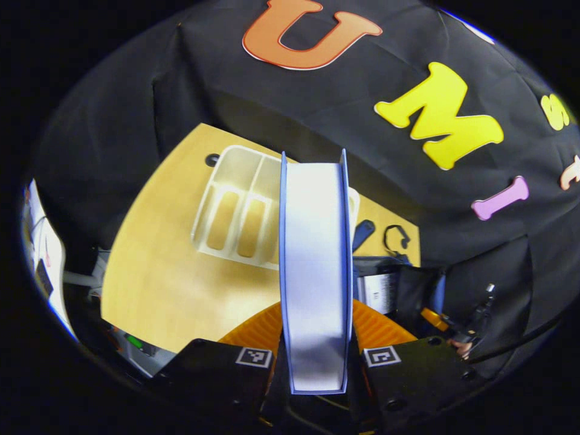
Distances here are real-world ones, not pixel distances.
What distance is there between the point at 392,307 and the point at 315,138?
66.0 centimetres

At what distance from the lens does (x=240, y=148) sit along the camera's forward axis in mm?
359

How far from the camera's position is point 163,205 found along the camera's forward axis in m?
0.427

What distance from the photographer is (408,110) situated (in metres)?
0.331

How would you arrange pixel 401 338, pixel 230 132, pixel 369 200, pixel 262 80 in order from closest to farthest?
pixel 401 338
pixel 262 80
pixel 230 132
pixel 369 200

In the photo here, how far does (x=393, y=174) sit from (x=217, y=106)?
0.627 m

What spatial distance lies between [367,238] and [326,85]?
0.560m

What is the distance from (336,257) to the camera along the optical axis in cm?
10.3

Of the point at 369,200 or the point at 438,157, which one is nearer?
the point at 438,157

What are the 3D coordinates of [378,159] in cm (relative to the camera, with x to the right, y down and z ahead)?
(26.5, -20.6, 51.6)

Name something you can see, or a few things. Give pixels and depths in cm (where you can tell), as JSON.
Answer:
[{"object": "cream bookshelf", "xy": [235, 208], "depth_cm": 49.6}, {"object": "screen", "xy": [46, 281]}, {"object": "schoolbag", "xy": [411, 284], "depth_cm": 45.8}, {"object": "book", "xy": [314, 266], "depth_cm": 10.3}]

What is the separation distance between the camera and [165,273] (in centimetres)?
37.1

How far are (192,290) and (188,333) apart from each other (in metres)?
0.129

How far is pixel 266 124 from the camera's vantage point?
1.683ft

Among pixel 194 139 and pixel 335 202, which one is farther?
pixel 194 139

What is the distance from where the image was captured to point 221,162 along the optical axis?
0.367 m

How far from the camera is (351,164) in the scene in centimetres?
57.4

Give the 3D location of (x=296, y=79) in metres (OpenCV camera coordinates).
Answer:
(-0.001, -0.380, 0.351)
